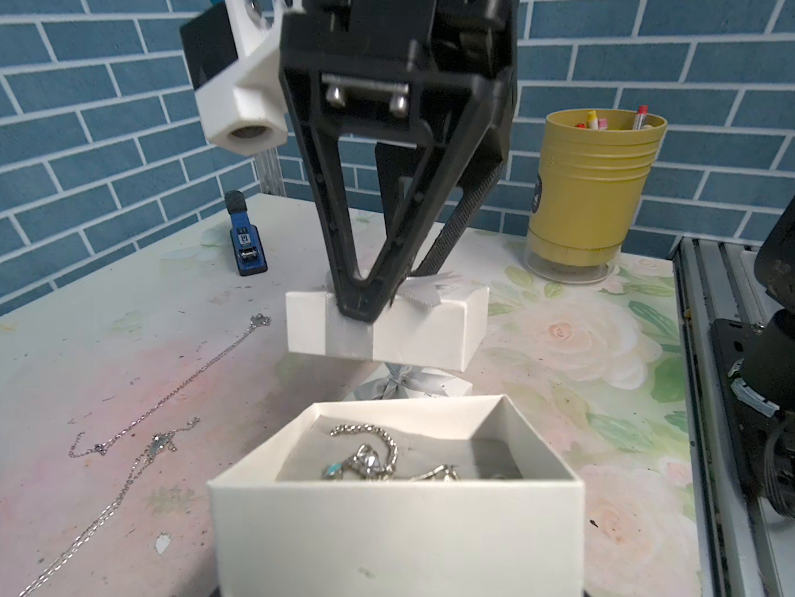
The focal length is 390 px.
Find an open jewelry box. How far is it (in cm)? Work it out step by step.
Pixel: (394, 548)
Edge pixels: (211, 511), (583, 524)
Size in the image = √((583 − 211)² + (524 − 511)²) = 372 px
True size ≈ 6.4 cm
Distance = focal length × true size / size in the image = 390 × 6.4 / 372 = 6.7 cm
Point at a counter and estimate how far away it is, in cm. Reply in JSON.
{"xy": [35, 350], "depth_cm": 39.1}
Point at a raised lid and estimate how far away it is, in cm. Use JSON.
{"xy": [429, 332], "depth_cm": 16.6}
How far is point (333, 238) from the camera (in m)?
0.148
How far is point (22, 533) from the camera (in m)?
0.250
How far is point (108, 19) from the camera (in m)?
0.498
